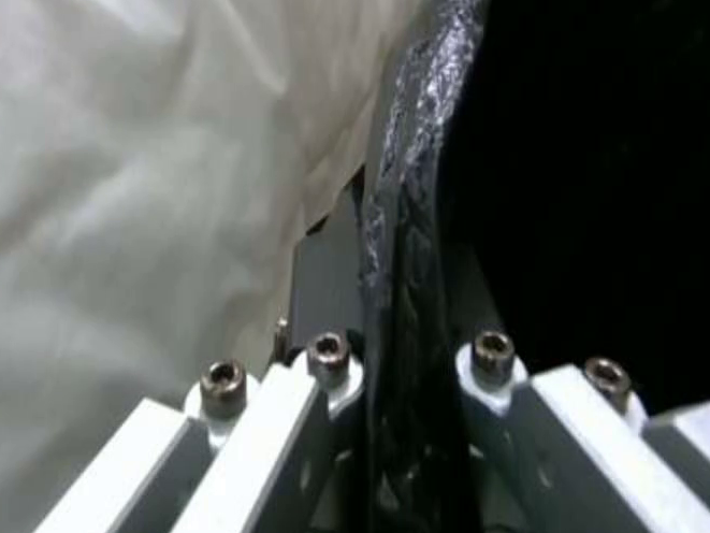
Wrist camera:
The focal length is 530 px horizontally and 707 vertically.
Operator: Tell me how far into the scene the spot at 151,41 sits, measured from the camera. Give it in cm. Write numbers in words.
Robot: Twenty-four centimetres.
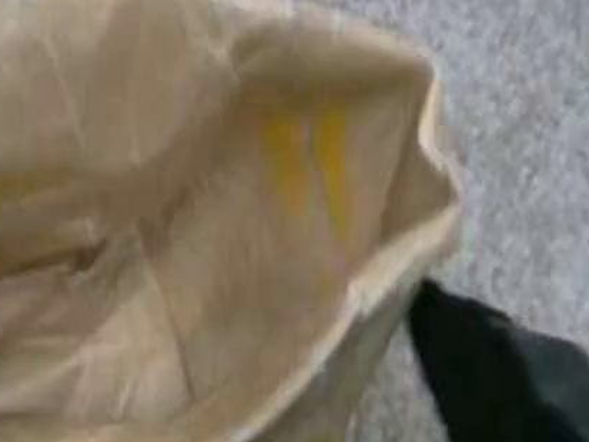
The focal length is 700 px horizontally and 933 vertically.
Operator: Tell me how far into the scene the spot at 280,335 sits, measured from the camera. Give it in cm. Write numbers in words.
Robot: Twelve centimetres.
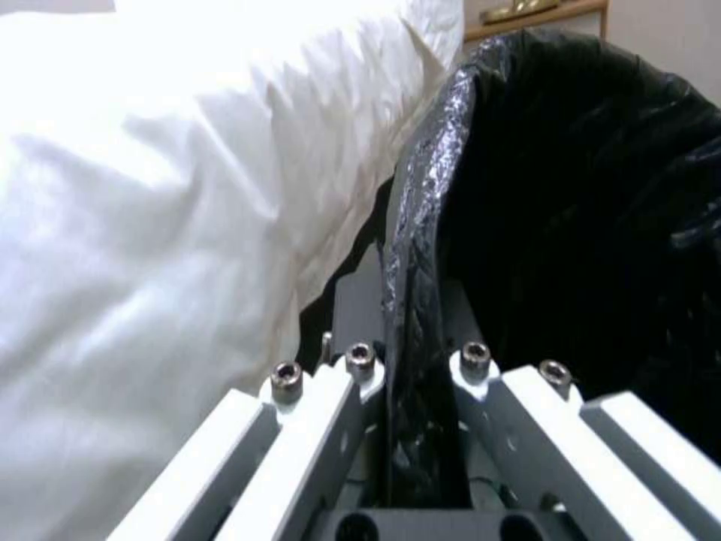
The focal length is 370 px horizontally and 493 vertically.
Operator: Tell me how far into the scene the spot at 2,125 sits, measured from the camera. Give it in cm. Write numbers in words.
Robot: Seventeen centimetres.
